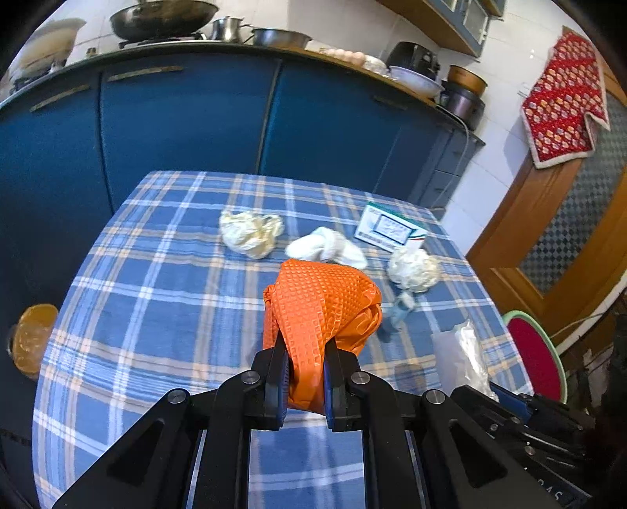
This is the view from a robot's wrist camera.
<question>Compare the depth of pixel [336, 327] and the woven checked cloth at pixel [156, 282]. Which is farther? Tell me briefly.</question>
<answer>That's the woven checked cloth at pixel [156, 282].</answer>
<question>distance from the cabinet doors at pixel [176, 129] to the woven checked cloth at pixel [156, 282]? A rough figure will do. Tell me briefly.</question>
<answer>About 0.37m, straight-line.</answer>
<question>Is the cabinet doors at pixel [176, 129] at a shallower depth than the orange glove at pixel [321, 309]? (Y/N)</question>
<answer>N.</answer>
